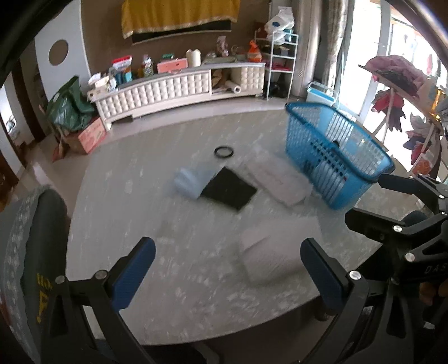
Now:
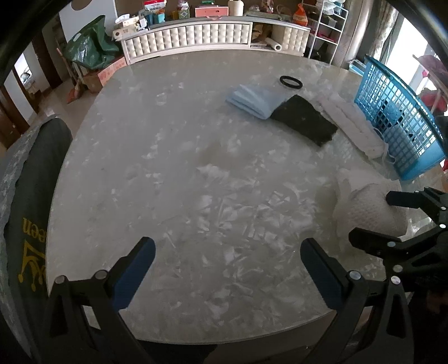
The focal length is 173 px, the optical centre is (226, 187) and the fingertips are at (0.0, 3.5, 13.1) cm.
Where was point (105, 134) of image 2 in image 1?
[95, 217]
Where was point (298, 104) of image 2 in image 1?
[224, 177]
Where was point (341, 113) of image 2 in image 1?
[263, 173]
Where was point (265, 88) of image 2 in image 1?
[201, 165]
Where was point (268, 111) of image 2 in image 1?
[199, 191]
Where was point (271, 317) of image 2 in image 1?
[209, 327]
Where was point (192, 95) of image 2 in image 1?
[148, 184]
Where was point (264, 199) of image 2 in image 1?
[196, 256]
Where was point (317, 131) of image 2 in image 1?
[236, 198]
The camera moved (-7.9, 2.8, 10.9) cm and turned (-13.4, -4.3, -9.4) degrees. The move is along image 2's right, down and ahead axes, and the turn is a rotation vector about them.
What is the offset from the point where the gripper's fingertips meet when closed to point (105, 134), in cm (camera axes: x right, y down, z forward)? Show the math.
In image 1: (95, 217)
Lens distortion: too large to triangulate
Estimated depth ≈ 20.9 cm
Right of the camera ≈ -18.7 cm
Down from the camera ≈ -8.3 cm
From the fingertips = (right, down, depth) − fingertips = (-18.7, -8.3, 20.9) − (0.0, 3.5, 13.1) = (-18.7, -11.8, 7.8) cm
Between the fingers? no
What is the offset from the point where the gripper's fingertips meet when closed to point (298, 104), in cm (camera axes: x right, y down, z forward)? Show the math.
In image 1: (224, 177)
Lens distortion: too large to triangulate
Estimated depth ≈ 22.9 cm
Right of the camera ≈ 11.4 cm
Down from the camera ≈ -13.1 cm
From the fingertips = (right, down, depth) − fingertips = (11.4, -13.1, 22.9) − (0.0, 3.5, 13.1) = (11.4, -16.6, 9.8) cm
Between the fingers? no
